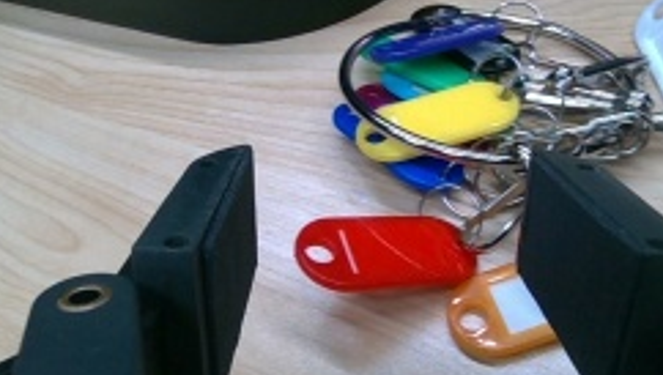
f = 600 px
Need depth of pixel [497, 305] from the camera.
Approximately 0.142 m.
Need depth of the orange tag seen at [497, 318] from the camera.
Approximately 0.140 m.
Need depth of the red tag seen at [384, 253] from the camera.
Approximately 0.144 m.
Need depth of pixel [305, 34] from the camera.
Approximately 0.229 m.
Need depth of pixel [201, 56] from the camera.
Approximately 0.233 m.
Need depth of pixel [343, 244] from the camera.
Approximately 0.143 m.
